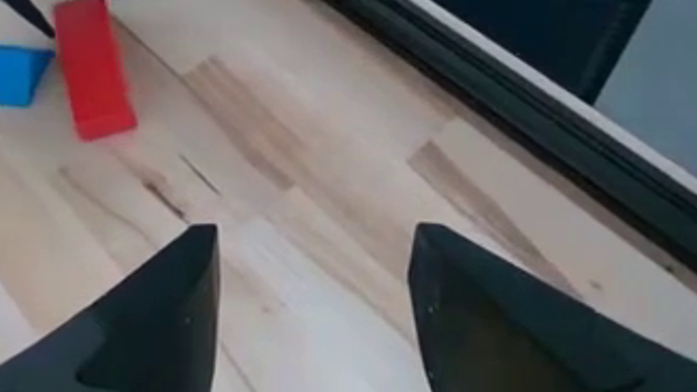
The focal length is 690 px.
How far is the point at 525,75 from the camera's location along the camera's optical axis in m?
0.36

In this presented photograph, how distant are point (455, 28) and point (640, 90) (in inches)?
52.03

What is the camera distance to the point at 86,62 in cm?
34.4

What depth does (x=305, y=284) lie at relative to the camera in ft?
1.00

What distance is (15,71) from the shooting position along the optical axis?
338 mm

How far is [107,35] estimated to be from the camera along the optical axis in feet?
1.17

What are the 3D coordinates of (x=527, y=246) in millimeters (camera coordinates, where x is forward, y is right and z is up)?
(322, 77, -21)

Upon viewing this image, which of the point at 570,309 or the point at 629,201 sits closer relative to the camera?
the point at 570,309

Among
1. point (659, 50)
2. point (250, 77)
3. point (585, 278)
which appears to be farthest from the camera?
point (659, 50)

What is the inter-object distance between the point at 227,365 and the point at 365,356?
0.06 meters

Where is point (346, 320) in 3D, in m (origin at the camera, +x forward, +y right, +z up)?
(0.296, -0.002, -0.051)

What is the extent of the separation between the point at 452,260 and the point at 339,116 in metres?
0.27

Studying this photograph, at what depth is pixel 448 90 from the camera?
1.205ft

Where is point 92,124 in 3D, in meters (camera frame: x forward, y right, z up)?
(0.329, -0.127, 0.035)

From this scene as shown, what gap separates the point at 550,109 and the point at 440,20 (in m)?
0.08

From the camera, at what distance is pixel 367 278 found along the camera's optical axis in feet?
1.01

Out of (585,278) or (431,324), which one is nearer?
(431,324)

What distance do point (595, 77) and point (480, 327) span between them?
0.93 meters

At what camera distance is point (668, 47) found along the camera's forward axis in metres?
1.64

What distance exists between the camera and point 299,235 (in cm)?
31.6

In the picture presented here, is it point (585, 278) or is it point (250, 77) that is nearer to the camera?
point (585, 278)

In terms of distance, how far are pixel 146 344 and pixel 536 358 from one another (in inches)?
1.51

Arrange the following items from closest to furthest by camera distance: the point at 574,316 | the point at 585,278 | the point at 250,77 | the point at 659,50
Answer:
the point at 574,316
the point at 585,278
the point at 250,77
the point at 659,50
